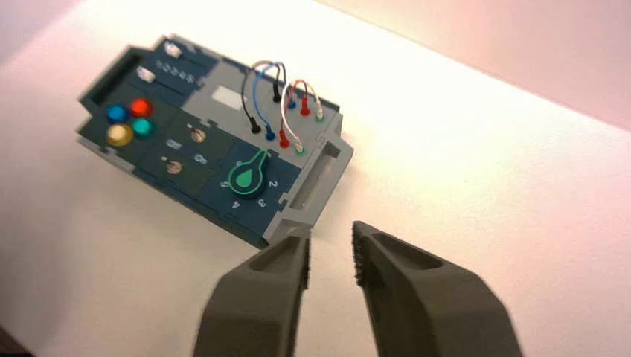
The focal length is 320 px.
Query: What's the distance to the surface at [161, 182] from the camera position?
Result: About 390 millimeters.
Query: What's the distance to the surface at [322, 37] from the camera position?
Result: About 581 millimeters.
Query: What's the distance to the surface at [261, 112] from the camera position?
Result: About 422 millimeters.
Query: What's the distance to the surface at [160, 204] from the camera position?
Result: About 471 millimeters.
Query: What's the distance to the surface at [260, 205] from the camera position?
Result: About 380 millimeters.
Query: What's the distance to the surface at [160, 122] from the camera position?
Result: About 420 millimeters.
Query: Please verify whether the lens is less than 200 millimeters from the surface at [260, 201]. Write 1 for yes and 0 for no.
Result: 0
